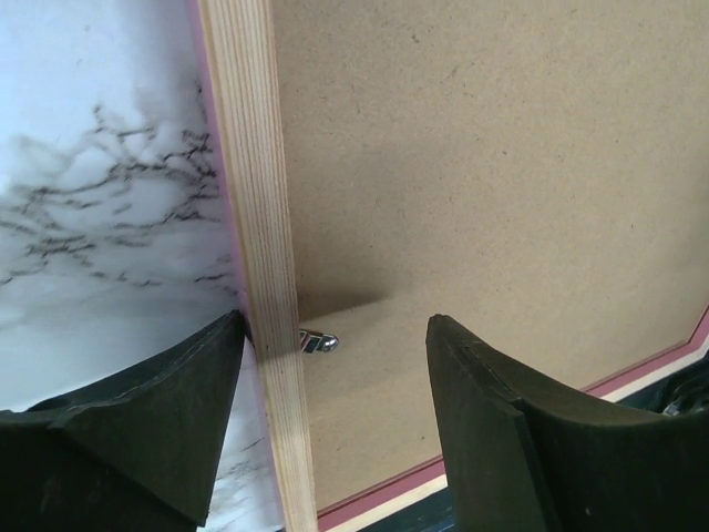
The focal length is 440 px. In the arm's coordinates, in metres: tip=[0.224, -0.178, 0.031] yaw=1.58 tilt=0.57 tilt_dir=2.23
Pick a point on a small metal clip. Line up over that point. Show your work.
Small metal clip: pixel (314, 340)
Where the gripper would land: (319, 300)
Error right in the image ~ -0.004 m
Error up in the image ~ -0.017 m
Image right, in the arm's axes = (cos(yaw), sin(yaw)) = (cos(1.58), sin(1.58)) = (-0.009, 1.000)
Image up, in the arm's axes = (-sin(yaw), cos(yaw)) = (-1.000, -0.009)
Move = error right * image right + error up * image up = -0.004 * (-0.009, 1.000) + (-0.017) * (-1.000, -0.009) = (0.017, -0.004) m
Goal = tip + move = (0.224, -0.178) + (0.017, -0.004) = (0.241, -0.182) m
Length of the move = sqrt(0.017**2 + (-0.004)**2) = 0.017 m
Lined up to begin with (within 0.02 m)? 0.017 < 0.02, so yes
